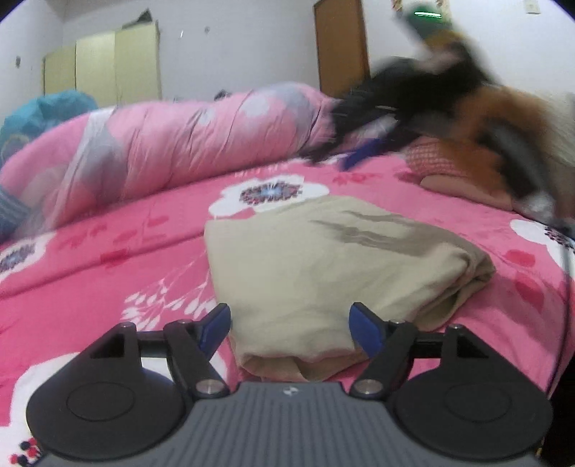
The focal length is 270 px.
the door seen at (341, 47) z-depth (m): 1.934
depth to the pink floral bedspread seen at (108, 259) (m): 0.326
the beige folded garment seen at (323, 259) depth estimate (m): 0.204
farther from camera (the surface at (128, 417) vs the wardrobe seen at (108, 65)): wardrobe seen at (108, 65)
